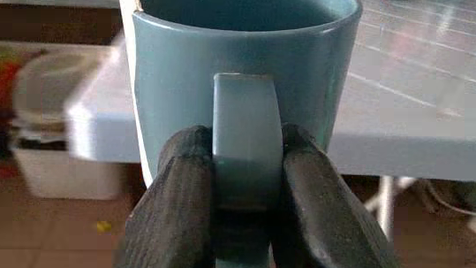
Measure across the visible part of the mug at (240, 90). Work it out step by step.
Physical size ≈ 6.8 cm
Opposite edges: (130, 77), (337, 103)
Size in the image = √((337 - 130)² + (103 - 77)²) = 209 px
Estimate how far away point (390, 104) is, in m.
0.30
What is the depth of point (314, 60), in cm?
9.6
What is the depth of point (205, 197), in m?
0.06
